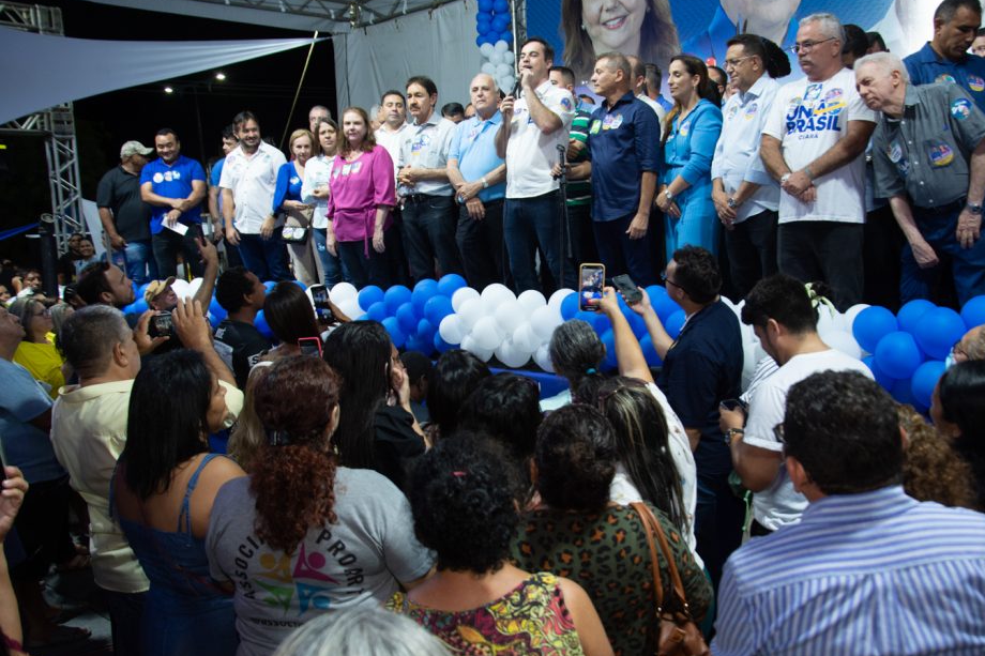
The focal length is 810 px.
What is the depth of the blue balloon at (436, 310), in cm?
465.6
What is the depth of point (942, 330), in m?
3.03
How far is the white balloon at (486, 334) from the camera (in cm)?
440.2
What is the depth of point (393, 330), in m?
4.91
